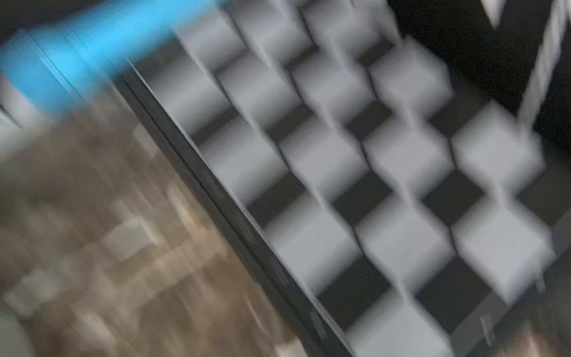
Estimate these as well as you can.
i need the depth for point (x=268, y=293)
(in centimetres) Approximately 25.6 cm.
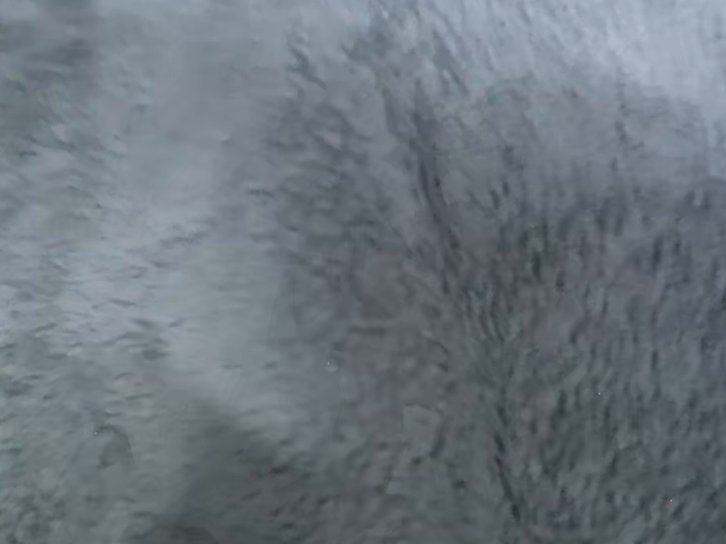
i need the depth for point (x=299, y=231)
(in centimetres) Approximately 11.7 cm.
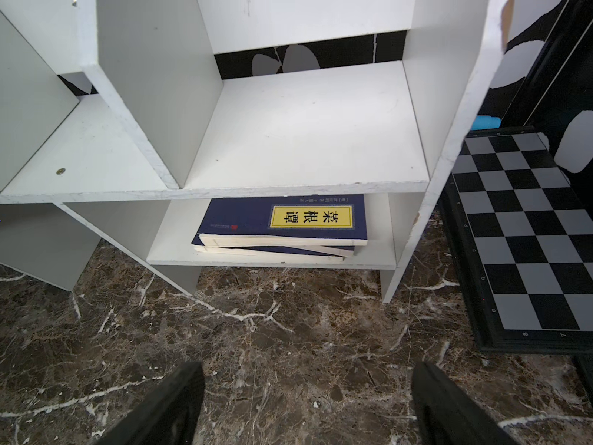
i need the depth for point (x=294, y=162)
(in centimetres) Approximately 19.6 cm.
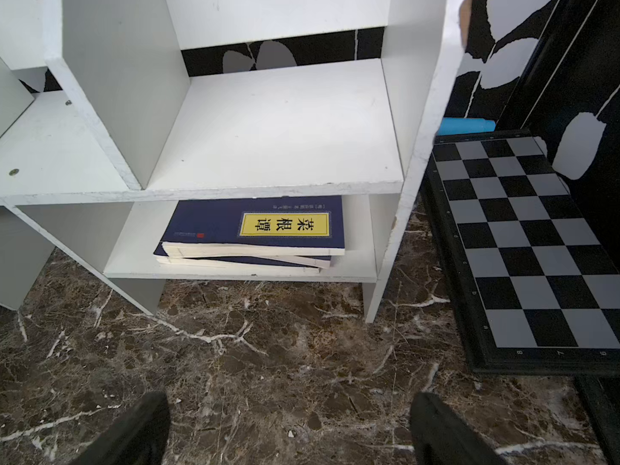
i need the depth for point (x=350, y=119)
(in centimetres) Approximately 23.2 cm.
